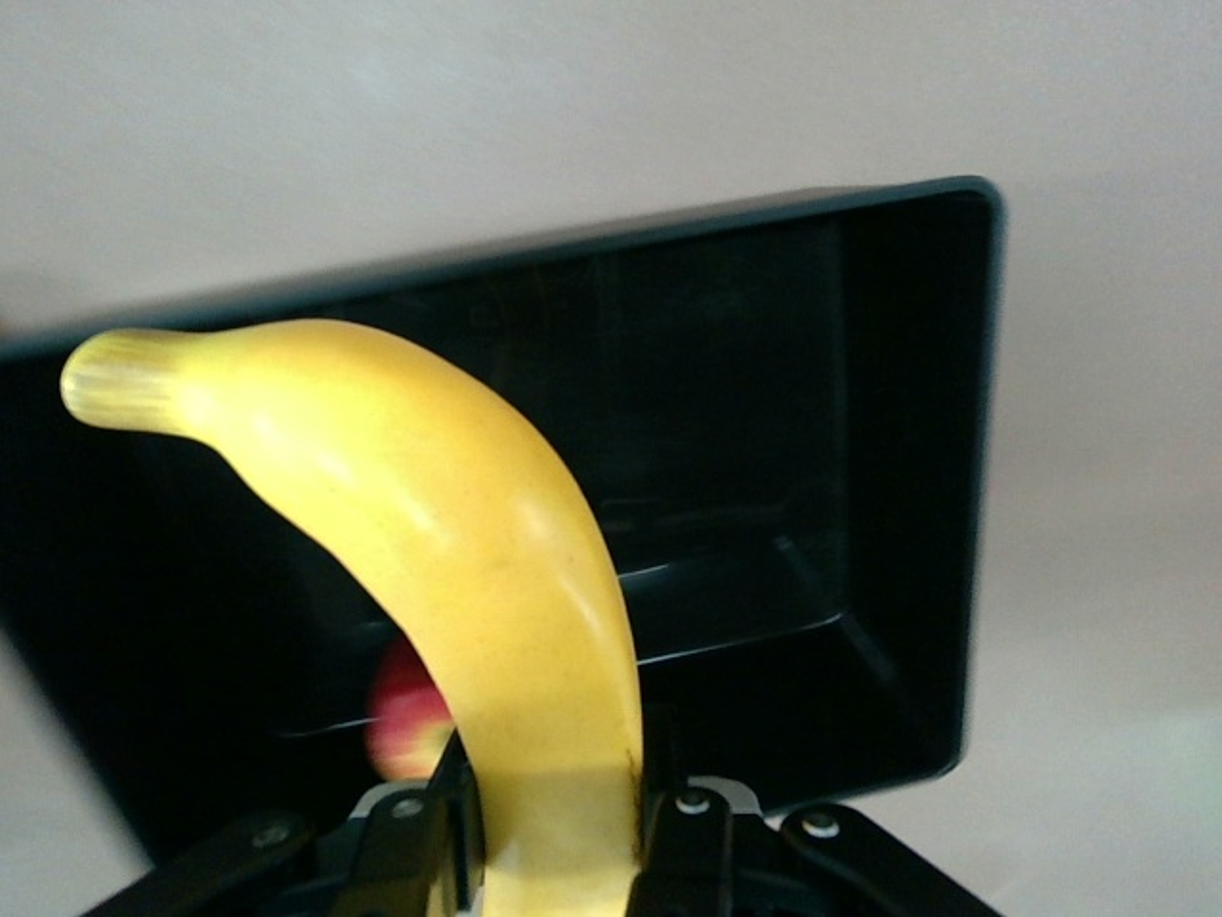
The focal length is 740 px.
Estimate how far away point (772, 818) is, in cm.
31.8
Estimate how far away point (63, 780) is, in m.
0.371
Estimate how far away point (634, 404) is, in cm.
32.9
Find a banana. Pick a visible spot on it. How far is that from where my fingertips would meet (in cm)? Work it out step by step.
Where the fingertips would meet: pixel (570, 746), depth ≈ 16.4 cm
Banana: pixel (480, 575), depth ≈ 10.5 cm
Forward = object depth - fingertip depth = 10.5 - 16.4 = -5.9 cm
Right of the fingertips ≈ -0.9 cm
Down from the fingertips ≈ -4.7 cm
Straight-line distance = sqrt(forward^2 + right^2 + down^2) = sqrt((-5.9)^2 + (-0.9)^2 + (-4.7)^2) = 7.6 cm
